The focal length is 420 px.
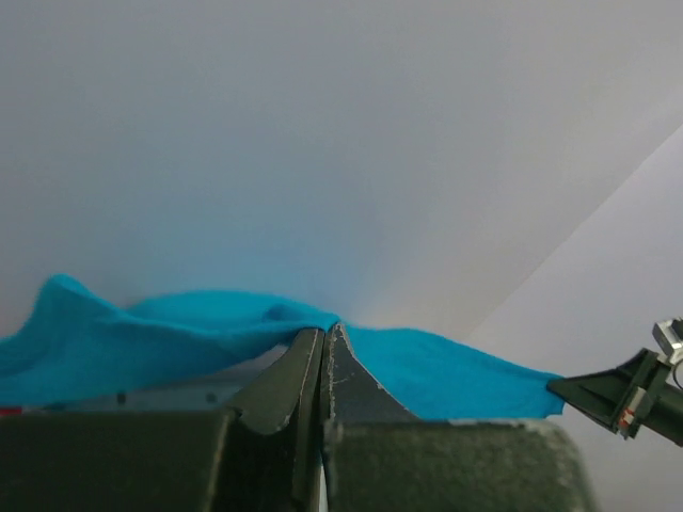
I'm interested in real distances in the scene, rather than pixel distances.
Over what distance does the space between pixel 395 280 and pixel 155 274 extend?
15.10 inches

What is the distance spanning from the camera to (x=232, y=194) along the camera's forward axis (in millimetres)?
461

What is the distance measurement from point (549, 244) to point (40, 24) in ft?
2.85

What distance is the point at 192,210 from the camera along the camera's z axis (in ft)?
1.49

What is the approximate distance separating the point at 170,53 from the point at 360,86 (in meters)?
0.18

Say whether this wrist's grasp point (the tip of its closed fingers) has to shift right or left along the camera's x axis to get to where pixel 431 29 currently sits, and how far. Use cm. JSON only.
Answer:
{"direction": "right", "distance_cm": 9.2}

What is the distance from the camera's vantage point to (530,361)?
0.92 m

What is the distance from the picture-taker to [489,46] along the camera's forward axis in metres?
0.46

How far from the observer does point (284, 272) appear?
0.59 meters

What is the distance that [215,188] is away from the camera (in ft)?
1.47

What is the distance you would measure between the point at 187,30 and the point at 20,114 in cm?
14.9

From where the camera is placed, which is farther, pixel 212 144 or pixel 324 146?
pixel 324 146

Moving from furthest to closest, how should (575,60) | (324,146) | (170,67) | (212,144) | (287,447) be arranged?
(575,60) → (324,146) → (212,144) → (170,67) → (287,447)

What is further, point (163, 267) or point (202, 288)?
point (202, 288)

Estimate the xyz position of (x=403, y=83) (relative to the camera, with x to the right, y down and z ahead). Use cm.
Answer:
(6.0, -19.0, 44.8)

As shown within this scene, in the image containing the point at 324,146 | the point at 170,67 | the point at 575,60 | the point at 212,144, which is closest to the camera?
the point at 170,67

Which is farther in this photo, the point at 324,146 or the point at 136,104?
the point at 324,146

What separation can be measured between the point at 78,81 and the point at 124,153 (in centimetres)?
7.0

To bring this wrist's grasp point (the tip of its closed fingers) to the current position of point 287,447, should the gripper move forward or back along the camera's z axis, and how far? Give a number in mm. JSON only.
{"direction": "back", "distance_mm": 99}

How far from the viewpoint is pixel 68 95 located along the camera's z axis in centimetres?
33.2

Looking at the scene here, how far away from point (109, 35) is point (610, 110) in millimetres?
671

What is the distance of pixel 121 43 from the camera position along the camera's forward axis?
321 mm

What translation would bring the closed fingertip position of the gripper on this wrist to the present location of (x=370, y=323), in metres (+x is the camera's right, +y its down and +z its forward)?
(0.051, 0.097, 0.639)

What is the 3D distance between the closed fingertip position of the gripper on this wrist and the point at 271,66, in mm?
313

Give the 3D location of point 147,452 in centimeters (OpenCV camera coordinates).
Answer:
(-1.5, 1.5, 3.2)

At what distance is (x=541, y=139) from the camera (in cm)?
61.1

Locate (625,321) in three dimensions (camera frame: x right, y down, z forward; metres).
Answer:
(0.534, 0.120, 0.792)
